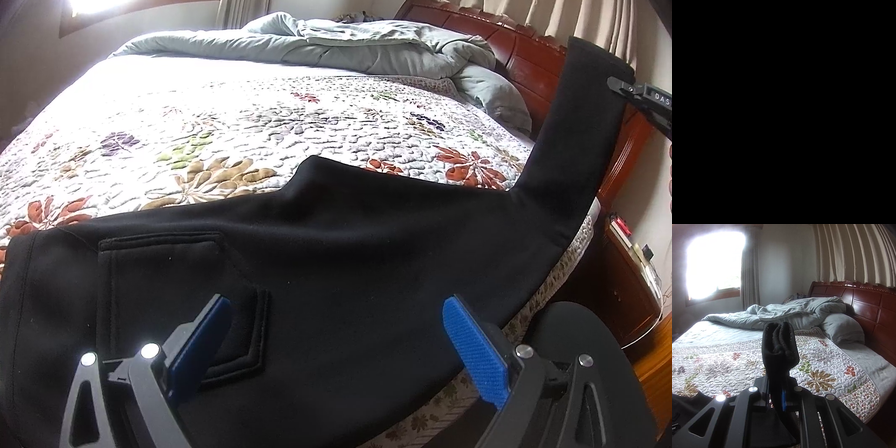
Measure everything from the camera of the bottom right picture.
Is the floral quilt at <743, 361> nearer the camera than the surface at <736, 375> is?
nope

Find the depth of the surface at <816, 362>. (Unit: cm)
around 51.6 cm

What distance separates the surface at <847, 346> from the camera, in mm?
around 649 mm

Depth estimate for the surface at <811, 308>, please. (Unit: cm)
around 93.7 cm

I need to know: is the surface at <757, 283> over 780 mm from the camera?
yep

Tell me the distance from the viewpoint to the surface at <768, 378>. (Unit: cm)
around 9.4 cm

